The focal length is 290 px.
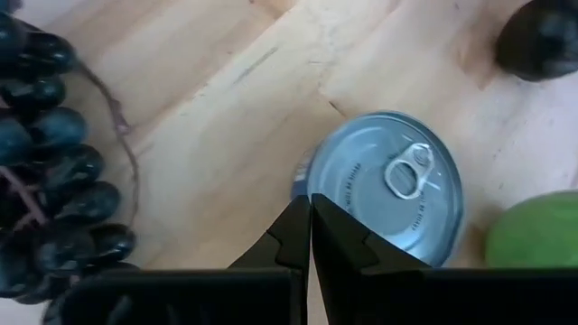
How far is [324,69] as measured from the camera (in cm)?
17.9

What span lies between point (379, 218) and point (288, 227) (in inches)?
3.14

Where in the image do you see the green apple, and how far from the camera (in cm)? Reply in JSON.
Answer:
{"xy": [533, 243], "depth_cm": 14.9}

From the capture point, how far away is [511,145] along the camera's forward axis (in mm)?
210

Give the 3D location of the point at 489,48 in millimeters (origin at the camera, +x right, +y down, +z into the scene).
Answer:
(152, -84, 219)

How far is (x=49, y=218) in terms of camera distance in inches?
4.44

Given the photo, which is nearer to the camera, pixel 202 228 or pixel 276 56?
pixel 202 228

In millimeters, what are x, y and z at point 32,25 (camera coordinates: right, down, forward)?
(-123, -65, 140)

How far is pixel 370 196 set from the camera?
14.3cm

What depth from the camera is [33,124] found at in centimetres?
11.2

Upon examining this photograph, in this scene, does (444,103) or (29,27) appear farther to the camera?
(444,103)

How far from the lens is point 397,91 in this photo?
0.191 metres

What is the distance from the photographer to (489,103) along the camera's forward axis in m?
0.210

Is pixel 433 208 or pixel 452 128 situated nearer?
pixel 433 208

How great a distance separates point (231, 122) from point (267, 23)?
6.5 cm

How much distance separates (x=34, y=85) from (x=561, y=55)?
0.286 meters

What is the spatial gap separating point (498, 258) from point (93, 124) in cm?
22.7

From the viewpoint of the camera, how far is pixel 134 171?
14.4 centimetres
